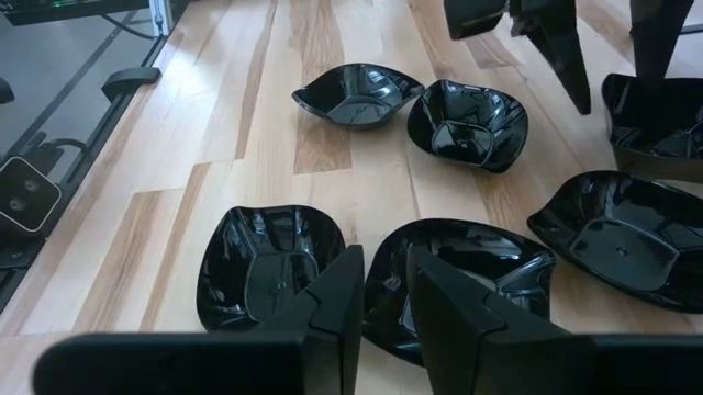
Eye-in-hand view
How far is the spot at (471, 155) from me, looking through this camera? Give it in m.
0.267 metres
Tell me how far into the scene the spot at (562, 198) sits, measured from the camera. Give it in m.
0.213 metres
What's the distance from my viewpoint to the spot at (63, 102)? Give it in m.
0.376 metres
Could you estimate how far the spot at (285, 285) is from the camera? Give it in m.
0.208 metres
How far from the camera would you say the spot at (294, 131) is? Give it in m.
0.312 metres
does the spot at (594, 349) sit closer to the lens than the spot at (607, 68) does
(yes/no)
yes
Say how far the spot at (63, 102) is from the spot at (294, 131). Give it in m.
0.269 metres
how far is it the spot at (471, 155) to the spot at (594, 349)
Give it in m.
0.245 metres
